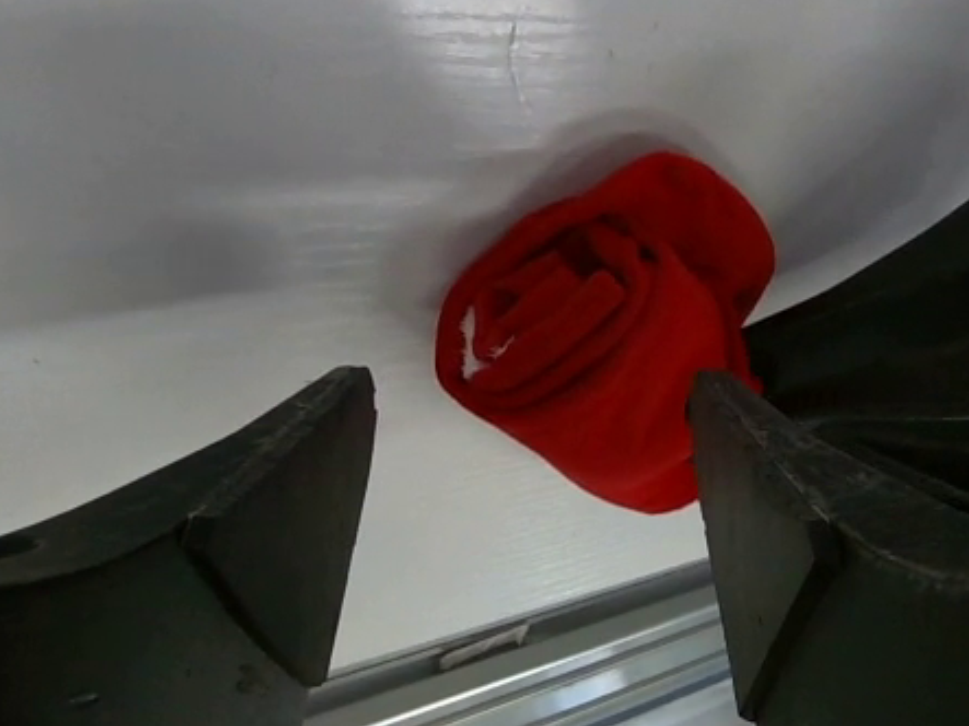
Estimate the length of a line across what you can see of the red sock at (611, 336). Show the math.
Actual size ≈ 7.2 cm
Endpoints: (534, 448), (720, 178)
Size in the image = sqrt((720 - 534)^2 + (448 - 178)^2) = 328 px
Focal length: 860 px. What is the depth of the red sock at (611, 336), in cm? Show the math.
Depth = focal length * actual size / size in the image = 860 * 7.2 / 328 = 18.9 cm
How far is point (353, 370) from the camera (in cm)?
14.1
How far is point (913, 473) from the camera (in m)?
0.185
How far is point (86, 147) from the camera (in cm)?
13.2
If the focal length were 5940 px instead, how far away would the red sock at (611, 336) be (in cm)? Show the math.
Depth = focal length * actual size / size in the image = 5940 * 7.2 / 328 = 130.4 cm
